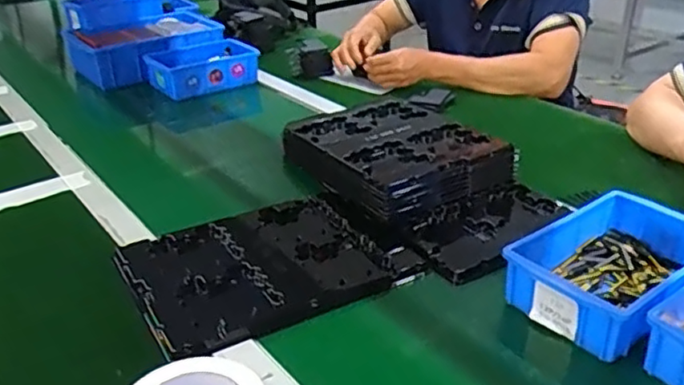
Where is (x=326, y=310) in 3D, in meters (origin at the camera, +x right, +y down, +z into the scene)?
(-0.015, 0.118, 0.631)

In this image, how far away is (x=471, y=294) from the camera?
26.17 inches

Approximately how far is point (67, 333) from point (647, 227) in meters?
0.612

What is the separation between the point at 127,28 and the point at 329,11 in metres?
1.029

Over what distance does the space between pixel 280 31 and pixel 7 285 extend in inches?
31.78

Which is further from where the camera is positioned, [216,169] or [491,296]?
[216,169]

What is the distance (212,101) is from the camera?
3.648 ft

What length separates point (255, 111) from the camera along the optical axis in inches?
46.48

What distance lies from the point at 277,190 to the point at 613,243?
1.589 feet

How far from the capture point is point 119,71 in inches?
44.06

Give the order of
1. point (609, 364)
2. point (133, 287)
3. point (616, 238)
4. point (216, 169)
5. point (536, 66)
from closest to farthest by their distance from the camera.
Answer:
point (609, 364), point (133, 287), point (616, 238), point (216, 169), point (536, 66)

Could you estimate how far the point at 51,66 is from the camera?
215.8 cm

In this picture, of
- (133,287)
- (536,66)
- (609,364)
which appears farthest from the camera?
(536,66)

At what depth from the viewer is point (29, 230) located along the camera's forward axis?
75.7 centimetres

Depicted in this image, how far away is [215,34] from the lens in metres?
1.201

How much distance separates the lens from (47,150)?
961mm

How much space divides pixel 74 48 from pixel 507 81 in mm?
766

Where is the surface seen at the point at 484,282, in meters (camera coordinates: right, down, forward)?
(0.151, 0.096, 0.674)

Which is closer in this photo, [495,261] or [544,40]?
[495,261]

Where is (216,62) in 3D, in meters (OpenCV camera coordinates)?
(-0.220, -0.227, 1.116)

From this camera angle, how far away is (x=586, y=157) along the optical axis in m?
0.919

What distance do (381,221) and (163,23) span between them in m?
0.652
